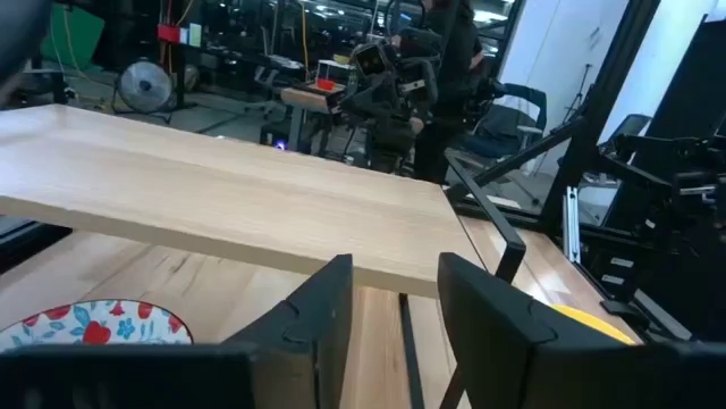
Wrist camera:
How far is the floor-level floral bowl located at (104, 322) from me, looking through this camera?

26.5 centimeters

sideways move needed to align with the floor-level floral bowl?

left: 20.0 centimeters

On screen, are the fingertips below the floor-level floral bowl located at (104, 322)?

no

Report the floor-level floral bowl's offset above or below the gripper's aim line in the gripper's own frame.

down: 11.3 centimeters

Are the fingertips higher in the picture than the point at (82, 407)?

yes

